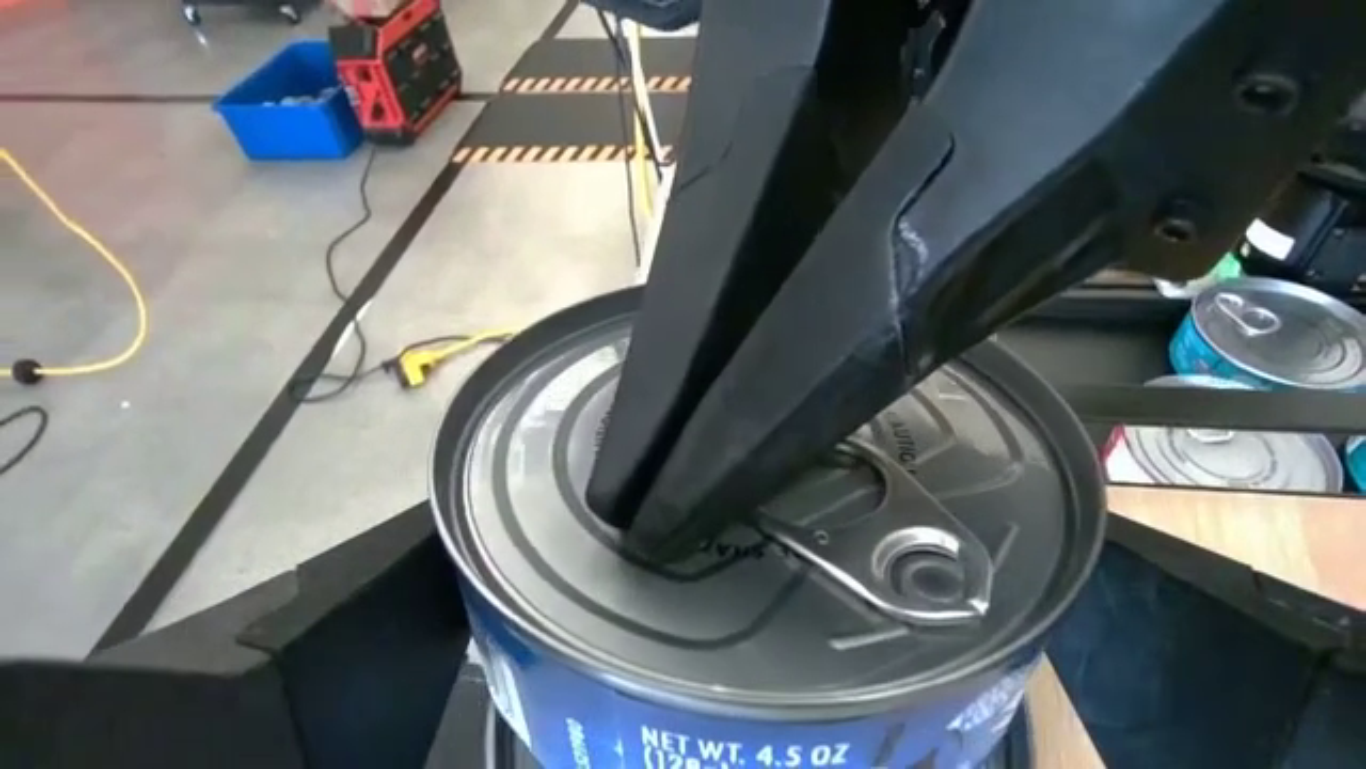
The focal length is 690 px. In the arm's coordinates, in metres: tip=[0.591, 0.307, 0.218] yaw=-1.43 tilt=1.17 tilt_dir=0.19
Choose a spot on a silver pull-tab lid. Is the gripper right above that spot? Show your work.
Silver pull-tab lid: pixel (771, 577)
Going straight down, the gripper lands at: (752, 512)
Offset right in the image ≈ 0.001 m
Offset up in the image ≈ -0.025 m
Image right, in the arm's axes = (cos(yaw), sin(yaw)) = (cos(-1.43), sin(-1.43)) = (0.140, -0.990)
Image up, in the arm's axes = (-sin(yaw), cos(yaw)) = (0.990, 0.140)
Move = offset right × image right + offset up × image up = 0.001 × (0.140, -0.990) + (-0.025) × (0.990, 0.140) = (-0.025, -0.004) m
Goal = tip + move = (0.591, 0.307) + (-0.025, -0.004) = (0.566, 0.303) m
Length of the move = √((-0.025)² + (-0.004)²) = 0.025 m
Lined up (within 0.02 m)? 0.025 ≥ 0.02, so no
